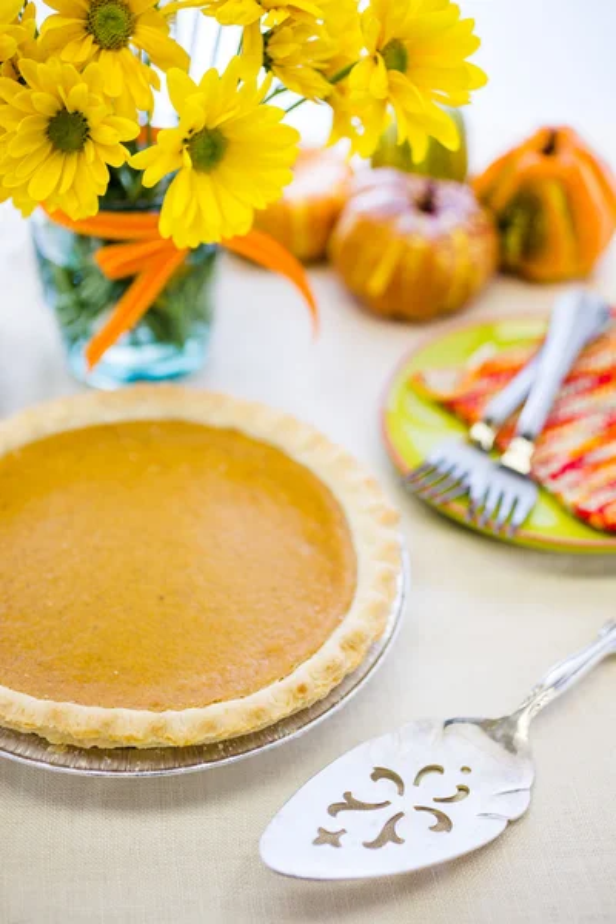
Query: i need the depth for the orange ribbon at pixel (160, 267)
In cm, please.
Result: Estimated at 74.4 centimetres.
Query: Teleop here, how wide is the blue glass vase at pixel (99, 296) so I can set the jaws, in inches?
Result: Around 3.6 inches, I'd say.
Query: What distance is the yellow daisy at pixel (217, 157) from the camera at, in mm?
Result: Approximately 646 millimetres.
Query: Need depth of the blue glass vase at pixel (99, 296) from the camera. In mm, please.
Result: Looks like 766 millimetres.
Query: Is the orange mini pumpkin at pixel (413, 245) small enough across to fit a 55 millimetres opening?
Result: No.
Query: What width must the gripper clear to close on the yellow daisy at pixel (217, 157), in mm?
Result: 80 millimetres
